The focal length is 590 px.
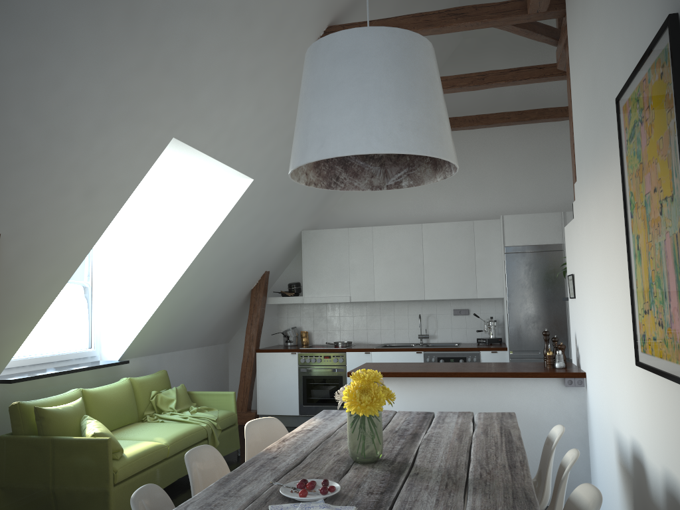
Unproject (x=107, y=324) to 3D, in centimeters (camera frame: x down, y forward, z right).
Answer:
(67, 564, -223)

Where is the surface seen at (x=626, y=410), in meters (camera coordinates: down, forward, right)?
(0.76, 2.87, 1.40)

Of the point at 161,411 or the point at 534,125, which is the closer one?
the point at 161,411

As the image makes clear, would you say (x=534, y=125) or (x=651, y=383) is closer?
(x=651, y=383)

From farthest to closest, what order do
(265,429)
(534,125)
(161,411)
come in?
(534,125) > (161,411) > (265,429)

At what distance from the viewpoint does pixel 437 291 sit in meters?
6.90

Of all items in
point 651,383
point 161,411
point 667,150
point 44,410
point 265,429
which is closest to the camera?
point 667,150

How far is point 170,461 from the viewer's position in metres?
4.45

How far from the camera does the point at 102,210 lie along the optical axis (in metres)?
3.91

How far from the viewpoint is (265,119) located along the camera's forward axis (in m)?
4.85

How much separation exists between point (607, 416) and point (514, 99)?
4.91m

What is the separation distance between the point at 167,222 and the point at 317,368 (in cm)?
250

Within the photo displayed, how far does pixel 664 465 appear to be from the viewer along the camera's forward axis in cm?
227

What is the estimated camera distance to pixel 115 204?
13.1ft

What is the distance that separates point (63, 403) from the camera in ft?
14.2

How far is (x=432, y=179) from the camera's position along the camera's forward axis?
263cm

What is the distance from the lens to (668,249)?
2008 mm

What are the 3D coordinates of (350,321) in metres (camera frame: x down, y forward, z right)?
(0.86, 7.59, 0.13)

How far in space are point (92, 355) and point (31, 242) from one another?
88.8 inches

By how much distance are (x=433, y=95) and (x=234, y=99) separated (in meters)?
2.39

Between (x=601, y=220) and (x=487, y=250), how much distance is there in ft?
11.6

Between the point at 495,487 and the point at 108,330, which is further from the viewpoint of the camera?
the point at 108,330

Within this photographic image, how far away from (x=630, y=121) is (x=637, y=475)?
5.23 feet
